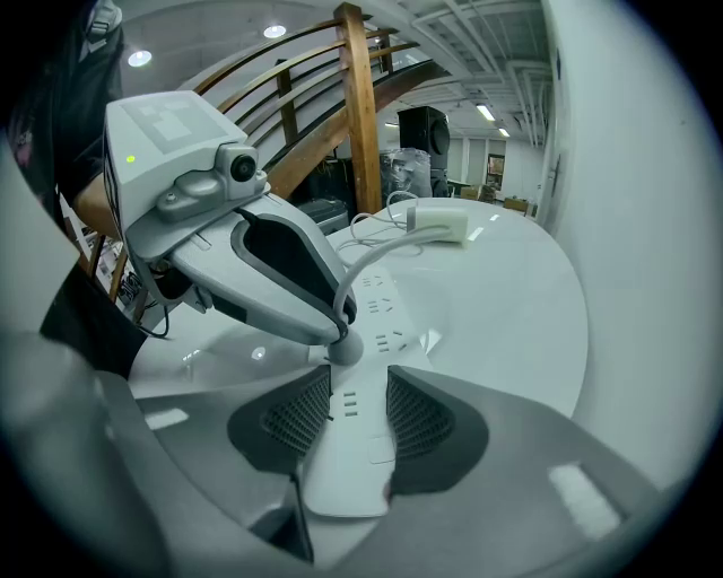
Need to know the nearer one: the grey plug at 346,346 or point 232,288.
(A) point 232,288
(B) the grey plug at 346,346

A

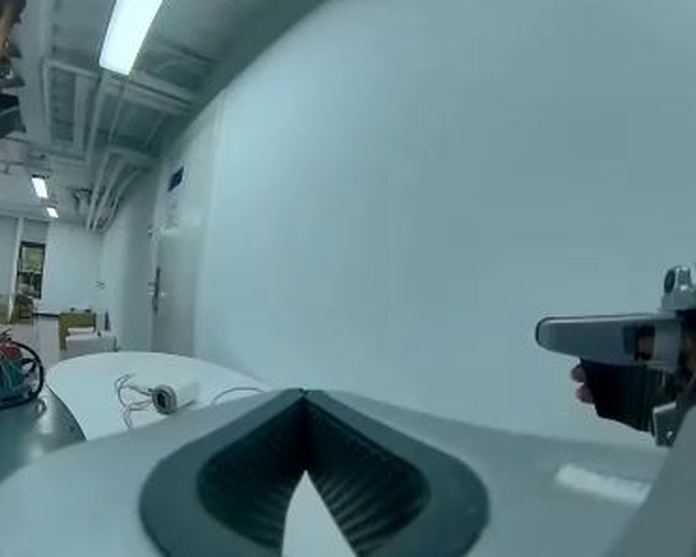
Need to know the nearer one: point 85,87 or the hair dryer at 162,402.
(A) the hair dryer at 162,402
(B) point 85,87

A

